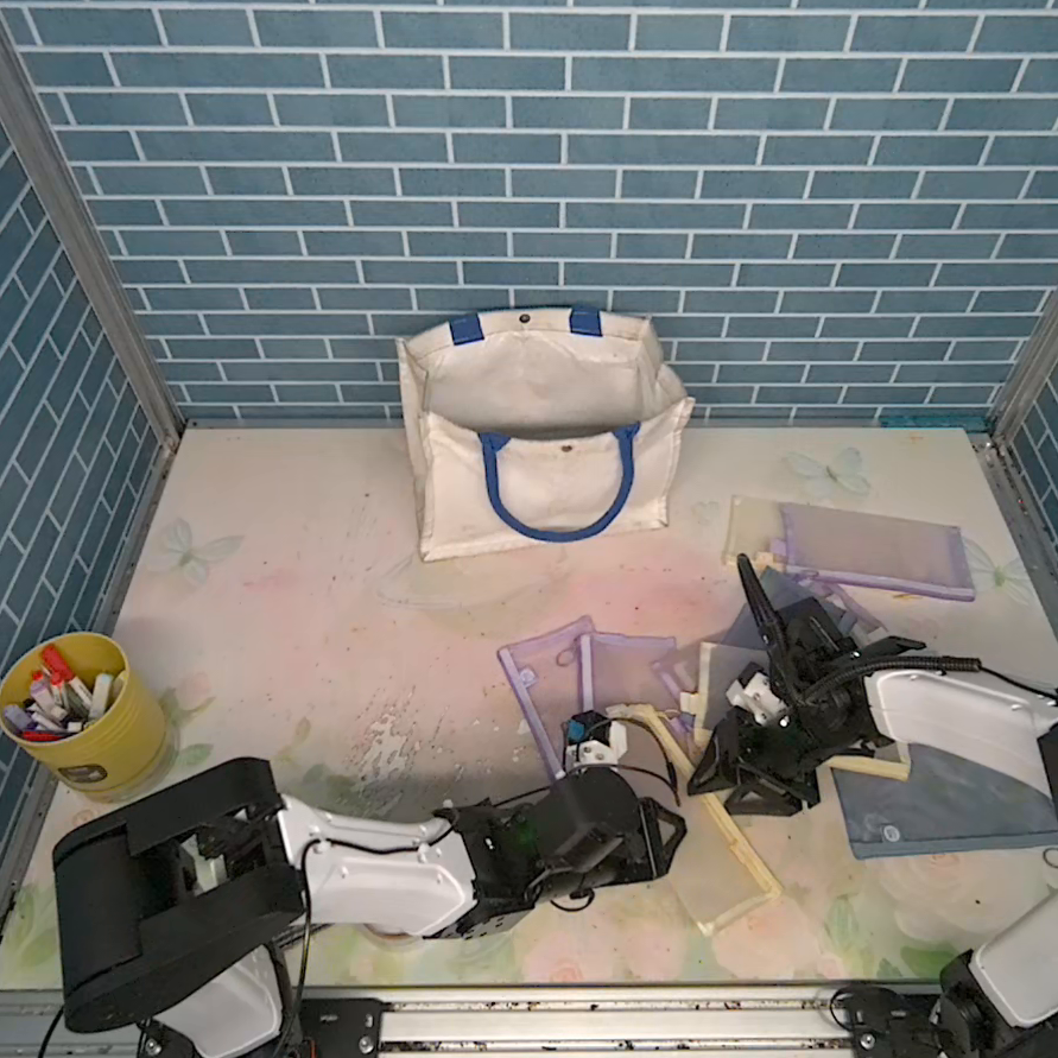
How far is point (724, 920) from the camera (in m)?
0.78
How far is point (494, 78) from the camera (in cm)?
89.9
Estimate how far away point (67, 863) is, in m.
0.47
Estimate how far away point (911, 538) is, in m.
1.11
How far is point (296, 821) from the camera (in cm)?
49.4
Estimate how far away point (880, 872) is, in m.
0.85
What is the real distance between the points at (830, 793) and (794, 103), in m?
0.72
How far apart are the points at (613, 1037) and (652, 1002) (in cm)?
4.6
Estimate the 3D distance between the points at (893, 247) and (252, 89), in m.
0.75
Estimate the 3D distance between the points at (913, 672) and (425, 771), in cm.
50.2
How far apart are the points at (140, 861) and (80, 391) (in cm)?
75.7
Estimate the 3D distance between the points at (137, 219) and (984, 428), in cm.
116.3
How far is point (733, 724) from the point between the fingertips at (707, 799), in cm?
10.9
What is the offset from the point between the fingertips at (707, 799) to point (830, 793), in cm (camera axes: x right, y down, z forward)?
13.2, 0.2, 2.4
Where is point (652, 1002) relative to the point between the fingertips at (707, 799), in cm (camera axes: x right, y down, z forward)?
-6.5, 15.2, -9.1
